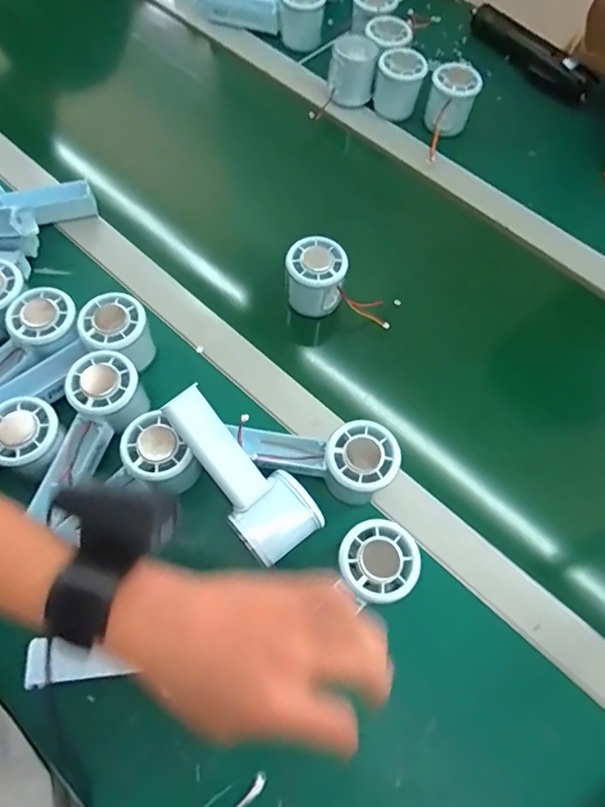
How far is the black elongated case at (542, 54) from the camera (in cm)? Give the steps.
Edge pixels: (471, 20), (590, 91)
Physical size ~ 18.5 cm
Size in pixels = sqrt((590 - 471)**2 + (91 - 20)**2) = 139 px
Focal length ~ 520 px
Depth = focal length * physical size / size in pixels = 520 * 18.5 / 139 = 69.2 cm
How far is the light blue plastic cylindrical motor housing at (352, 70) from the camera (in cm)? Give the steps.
Edge pixels: (357, 34), (345, 108)
Physical size ~ 9.1 cm
Size in pixels = sqrt((357 - 345)**2 + (108 - 34)**2) = 75 px
Depth = focal length * physical size / size in pixels = 520 * 9.1 / 75 = 63.1 cm
